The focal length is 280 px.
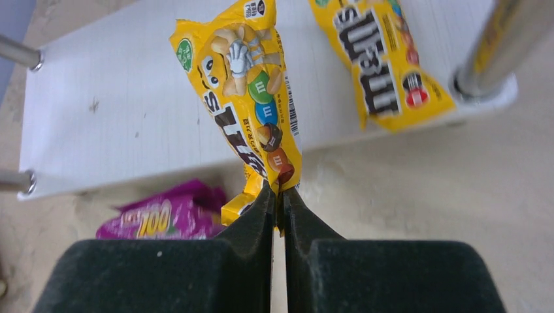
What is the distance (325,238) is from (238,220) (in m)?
0.03

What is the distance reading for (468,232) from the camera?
224 millimetres

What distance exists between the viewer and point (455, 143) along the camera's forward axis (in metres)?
0.24

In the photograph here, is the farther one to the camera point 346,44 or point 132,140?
point 132,140

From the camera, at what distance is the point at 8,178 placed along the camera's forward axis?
12.10 inches

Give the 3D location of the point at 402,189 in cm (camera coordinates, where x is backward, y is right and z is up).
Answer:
(-24.6, 10.4, -2.5)

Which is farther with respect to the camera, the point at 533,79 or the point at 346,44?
the point at 533,79

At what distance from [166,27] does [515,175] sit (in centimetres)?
34.2

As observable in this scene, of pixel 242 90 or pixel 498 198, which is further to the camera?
pixel 498 198

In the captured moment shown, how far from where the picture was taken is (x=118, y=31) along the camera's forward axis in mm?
314

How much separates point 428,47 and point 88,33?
1.204 feet

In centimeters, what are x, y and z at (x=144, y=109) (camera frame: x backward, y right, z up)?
(-28.2, -13.8, 5.2)

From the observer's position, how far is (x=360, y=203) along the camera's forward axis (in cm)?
25.7

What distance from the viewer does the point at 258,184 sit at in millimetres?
151

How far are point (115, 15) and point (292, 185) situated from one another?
0.32m

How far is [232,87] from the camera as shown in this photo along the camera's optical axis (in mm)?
120

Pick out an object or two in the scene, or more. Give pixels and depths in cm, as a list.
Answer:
- shelf leg (497, 45): 12.6 cm

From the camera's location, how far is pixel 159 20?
29.3 centimetres
